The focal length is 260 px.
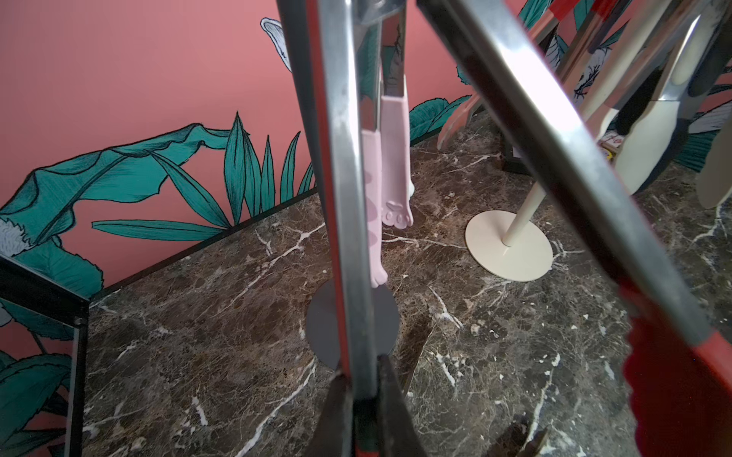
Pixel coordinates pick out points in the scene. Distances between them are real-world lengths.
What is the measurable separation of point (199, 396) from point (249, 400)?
0.069m

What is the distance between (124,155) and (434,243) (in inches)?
19.62

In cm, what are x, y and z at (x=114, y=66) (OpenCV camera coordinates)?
(-29.9, -17.8, 31.3)

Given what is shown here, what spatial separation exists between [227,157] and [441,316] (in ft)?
1.418

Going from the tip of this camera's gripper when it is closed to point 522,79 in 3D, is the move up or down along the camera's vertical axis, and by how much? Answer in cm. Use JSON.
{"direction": "up", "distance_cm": 7.7}

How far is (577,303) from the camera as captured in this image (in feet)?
1.255

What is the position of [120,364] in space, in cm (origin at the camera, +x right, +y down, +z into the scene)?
(-34.2, 19.2, 36.5)

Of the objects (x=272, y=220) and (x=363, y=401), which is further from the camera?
(x=272, y=220)

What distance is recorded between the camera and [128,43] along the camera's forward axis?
30.8cm

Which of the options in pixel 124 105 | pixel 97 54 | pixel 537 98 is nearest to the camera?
pixel 537 98

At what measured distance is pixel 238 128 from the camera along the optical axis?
435 mm

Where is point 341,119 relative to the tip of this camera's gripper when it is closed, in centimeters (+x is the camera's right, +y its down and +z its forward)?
(-0.4, -7.2, -3.8)

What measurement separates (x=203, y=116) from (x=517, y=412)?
0.573 meters

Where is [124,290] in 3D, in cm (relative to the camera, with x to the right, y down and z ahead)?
(-40.1, 11.0, 43.6)

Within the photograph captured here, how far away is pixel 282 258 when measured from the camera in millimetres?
460

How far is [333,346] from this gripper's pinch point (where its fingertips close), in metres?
0.290

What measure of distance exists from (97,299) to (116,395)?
19.1 cm

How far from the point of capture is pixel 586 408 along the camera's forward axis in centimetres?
30.6

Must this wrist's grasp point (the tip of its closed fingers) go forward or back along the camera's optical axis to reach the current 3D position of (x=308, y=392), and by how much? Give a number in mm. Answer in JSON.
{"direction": "forward", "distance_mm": 237}

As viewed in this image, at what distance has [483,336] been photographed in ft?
1.187

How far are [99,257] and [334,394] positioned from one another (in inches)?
21.75

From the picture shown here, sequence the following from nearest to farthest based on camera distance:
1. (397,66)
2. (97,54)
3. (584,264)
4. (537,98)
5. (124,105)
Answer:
(537,98)
(397,66)
(97,54)
(124,105)
(584,264)

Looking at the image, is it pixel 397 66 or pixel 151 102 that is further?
pixel 151 102

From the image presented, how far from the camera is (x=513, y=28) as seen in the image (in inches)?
1.95

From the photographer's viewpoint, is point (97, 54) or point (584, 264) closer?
point (97, 54)

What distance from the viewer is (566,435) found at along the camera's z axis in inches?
11.51

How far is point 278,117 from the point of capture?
461 mm
